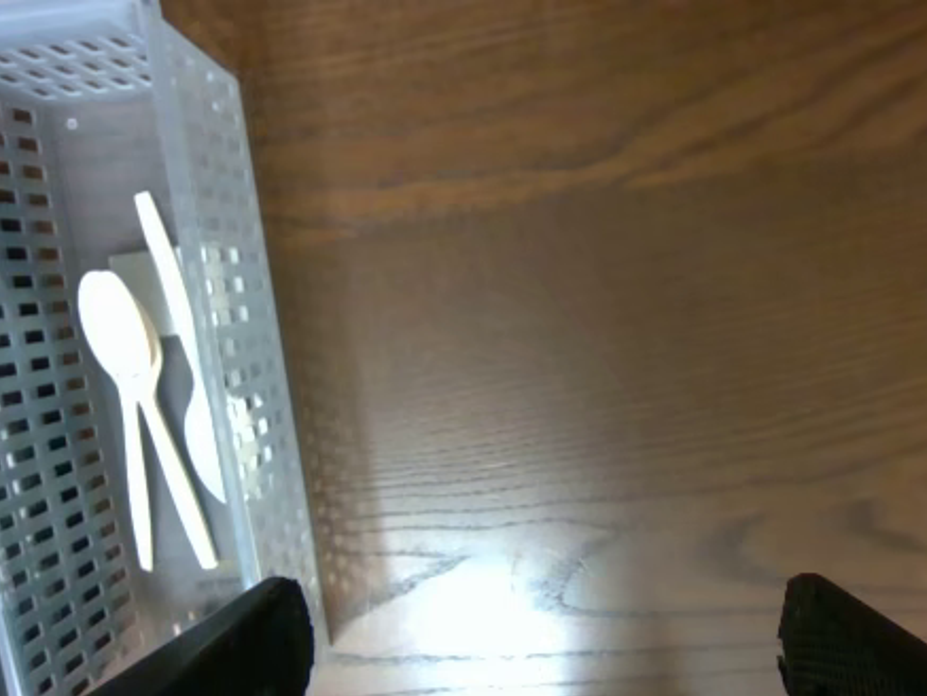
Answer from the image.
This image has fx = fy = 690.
The white basket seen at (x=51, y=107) sideways from the fingers: how far? In centimetres, please. No need to be exact.
Answer:
25 cm left
The white spoon seen at (x=121, y=336) sideways from the fingers: how far? In centimetres, please. No need to be exact.
Answer:
21 cm left
The white basket - up or down from the gripper's centerline in the wrist image?
Answer:
up
Does the TCP fall short of the white spoon seen at (x=121, y=336) after 60 cm along its heading? Yes or no?
Answer:
no
Going 14 cm along the direction the fingers point: short of the white basket still? Yes or no?
Answer:
yes
